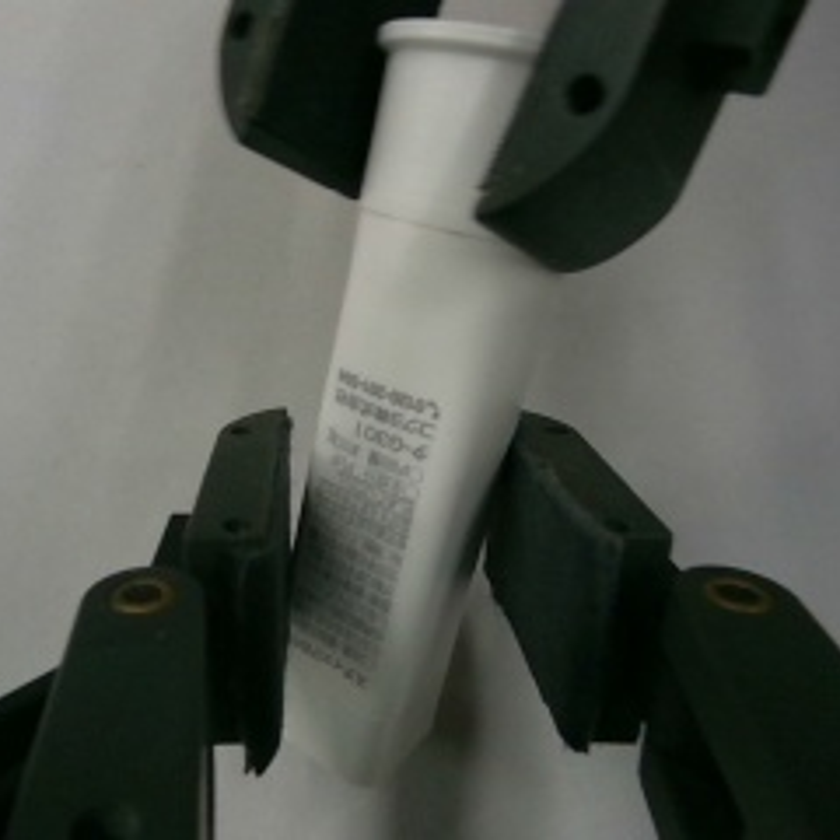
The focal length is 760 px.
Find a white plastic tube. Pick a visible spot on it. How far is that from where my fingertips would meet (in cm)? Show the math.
Where the fingertips would meet: pixel (393, 471), depth ≈ 11.4 cm
White plastic tube: pixel (446, 295), depth ≈ 7.7 cm
Forward = object depth - fingertip depth = 7.7 - 11.4 = -3.7 cm
Right of the fingertips ≈ 0.2 cm
Down from the fingertips ≈ -2.0 cm
Distance = √(forward² + right² + down²) = √((-3.7)² + 0.2² + (-2.0)²) = 4.2 cm
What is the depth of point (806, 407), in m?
0.13
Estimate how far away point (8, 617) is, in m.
0.14
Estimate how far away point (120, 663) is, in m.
0.06
